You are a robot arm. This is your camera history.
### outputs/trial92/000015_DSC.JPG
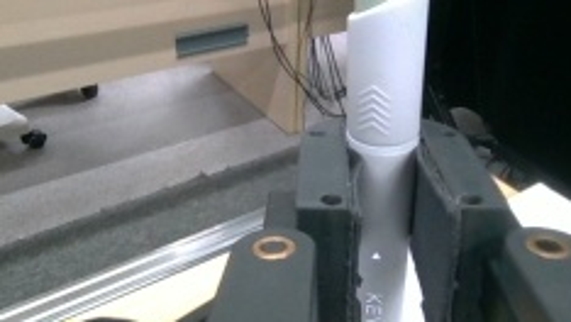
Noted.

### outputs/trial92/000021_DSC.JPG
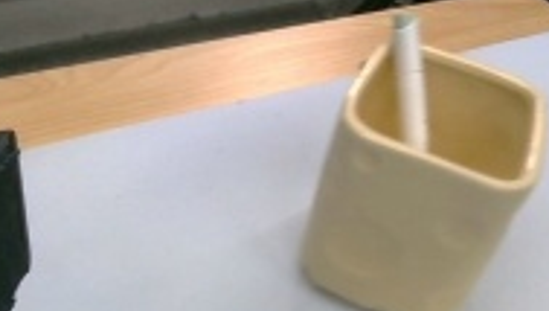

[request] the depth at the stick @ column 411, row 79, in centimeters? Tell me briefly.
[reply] Close to 29.4 centimeters.
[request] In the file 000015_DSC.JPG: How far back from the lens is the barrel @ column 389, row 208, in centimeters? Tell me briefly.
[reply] The camera is 9.9 centimeters from the barrel @ column 389, row 208.
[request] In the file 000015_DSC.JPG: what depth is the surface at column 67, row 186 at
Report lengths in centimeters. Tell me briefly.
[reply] It's 153.2 centimeters away.
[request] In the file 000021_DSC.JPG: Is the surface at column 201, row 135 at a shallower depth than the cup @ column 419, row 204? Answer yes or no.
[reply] no
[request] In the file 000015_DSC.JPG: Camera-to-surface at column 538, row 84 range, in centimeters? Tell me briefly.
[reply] It's about 133.8 centimeters away.
